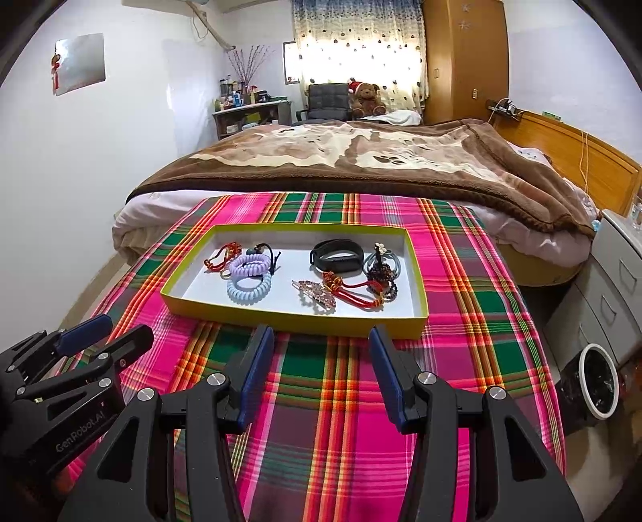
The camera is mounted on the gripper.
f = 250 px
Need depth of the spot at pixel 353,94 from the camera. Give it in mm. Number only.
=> 2024
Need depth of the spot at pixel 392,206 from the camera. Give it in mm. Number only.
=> 423
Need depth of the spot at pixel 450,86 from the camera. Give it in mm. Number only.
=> 1354
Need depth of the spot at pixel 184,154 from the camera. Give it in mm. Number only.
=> 1744
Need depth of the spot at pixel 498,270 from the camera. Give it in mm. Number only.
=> 279
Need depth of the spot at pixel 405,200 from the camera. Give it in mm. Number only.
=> 435
